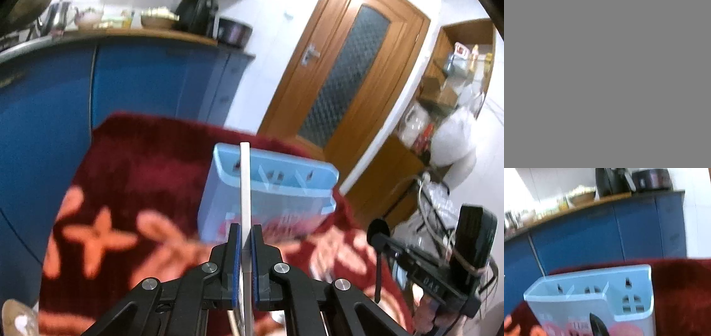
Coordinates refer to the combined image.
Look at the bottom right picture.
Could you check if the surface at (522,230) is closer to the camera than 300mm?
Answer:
No.
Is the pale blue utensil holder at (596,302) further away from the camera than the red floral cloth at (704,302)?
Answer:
No.
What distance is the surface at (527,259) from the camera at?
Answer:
Approx. 678mm.
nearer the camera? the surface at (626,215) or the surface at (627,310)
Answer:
The surface at (627,310).
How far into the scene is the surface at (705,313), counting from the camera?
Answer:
Approx. 244mm.
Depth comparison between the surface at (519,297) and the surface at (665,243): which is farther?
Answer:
The surface at (665,243).
